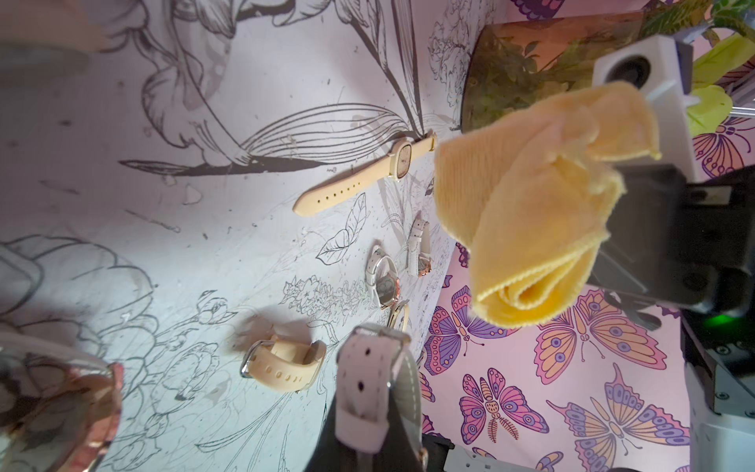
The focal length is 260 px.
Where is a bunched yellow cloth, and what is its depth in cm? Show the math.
Position in the image: (531, 212)
Endpoints: (524, 108), (588, 277)
Span in pixels = √((588 − 524)² + (277 − 108)²) = 181 px
Actual span ≈ 8.5 cm
Distance = focal length × actual span / span in pixels = 260 × 8.5 / 181 = 12.2 cm
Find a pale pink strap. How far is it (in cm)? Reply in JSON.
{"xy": [374, 388], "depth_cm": 6.7}
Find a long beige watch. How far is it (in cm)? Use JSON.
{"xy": [368, 180], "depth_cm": 20.8}
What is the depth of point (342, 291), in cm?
23.4
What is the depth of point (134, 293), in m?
0.097
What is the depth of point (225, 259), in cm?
12.5
